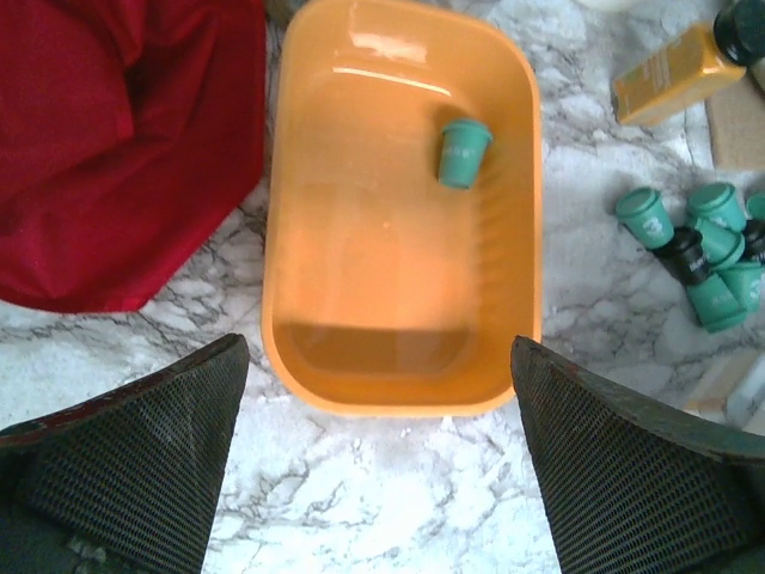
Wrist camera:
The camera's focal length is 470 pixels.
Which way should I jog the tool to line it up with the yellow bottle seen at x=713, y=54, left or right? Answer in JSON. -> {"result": "right"}
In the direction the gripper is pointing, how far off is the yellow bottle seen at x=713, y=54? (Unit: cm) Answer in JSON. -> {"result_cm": 24.6}
